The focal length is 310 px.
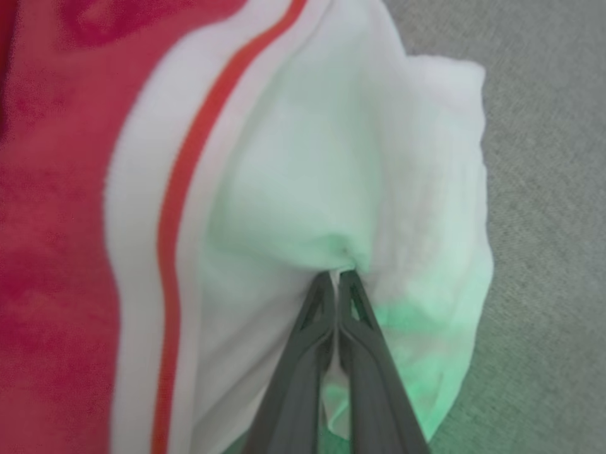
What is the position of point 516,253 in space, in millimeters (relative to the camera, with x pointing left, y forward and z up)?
(-75, 104, -10)

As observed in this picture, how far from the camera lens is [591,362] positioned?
0.106 metres

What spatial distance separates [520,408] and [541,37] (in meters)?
0.143

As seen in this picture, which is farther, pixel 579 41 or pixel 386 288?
pixel 579 41

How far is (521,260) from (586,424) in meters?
0.068

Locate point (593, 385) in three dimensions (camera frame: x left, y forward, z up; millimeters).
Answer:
(-109, 106, -60)

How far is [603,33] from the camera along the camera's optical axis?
0.125 meters

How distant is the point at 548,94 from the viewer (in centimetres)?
11.4

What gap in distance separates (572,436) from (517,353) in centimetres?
4.1

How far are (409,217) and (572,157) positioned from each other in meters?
0.082

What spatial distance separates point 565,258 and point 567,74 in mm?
76

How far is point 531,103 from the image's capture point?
11.2 cm

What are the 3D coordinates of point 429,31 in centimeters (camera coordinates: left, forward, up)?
(-4.5, 10.6, 7.0)

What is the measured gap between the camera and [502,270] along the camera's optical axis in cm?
10.2

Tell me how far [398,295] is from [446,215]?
1.08 inches

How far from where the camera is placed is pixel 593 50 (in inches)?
4.82

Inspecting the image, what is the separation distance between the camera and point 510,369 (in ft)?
0.328

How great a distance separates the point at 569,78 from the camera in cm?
11.7

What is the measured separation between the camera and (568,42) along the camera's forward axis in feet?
0.394
